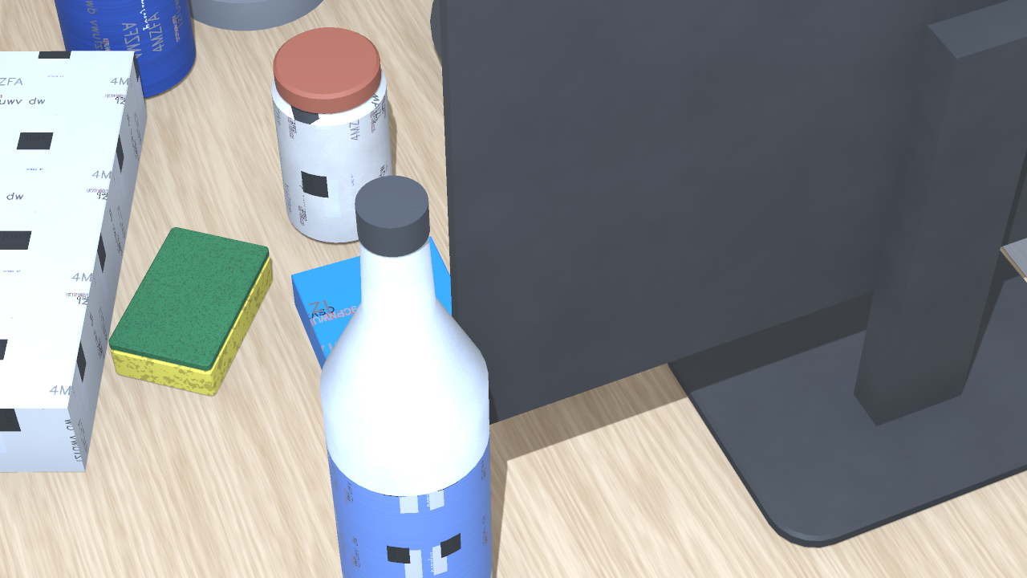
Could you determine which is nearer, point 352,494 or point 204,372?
point 352,494

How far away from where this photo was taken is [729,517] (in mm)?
1061

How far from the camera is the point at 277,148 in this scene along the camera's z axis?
1.251 m

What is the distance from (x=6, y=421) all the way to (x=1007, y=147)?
536 mm

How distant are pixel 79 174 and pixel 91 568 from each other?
0.806 feet

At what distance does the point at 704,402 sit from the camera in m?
1.101

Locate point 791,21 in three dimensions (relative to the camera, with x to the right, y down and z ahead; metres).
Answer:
(0.122, -0.118, 0.865)

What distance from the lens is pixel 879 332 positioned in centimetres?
104.9

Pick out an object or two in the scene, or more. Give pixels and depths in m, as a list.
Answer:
- bottle (406, 409): 0.852 m

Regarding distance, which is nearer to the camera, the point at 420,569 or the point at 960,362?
the point at 420,569

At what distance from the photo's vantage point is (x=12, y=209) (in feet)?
3.726

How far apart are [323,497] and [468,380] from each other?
232 millimetres

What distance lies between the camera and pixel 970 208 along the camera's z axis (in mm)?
977

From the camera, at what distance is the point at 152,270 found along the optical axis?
3.749ft

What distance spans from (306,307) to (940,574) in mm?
381

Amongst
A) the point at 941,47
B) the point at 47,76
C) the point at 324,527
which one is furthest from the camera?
the point at 47,76

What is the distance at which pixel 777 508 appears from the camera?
3.453 ft

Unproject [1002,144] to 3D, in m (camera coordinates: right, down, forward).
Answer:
(0.236, -0.070, 0.950)
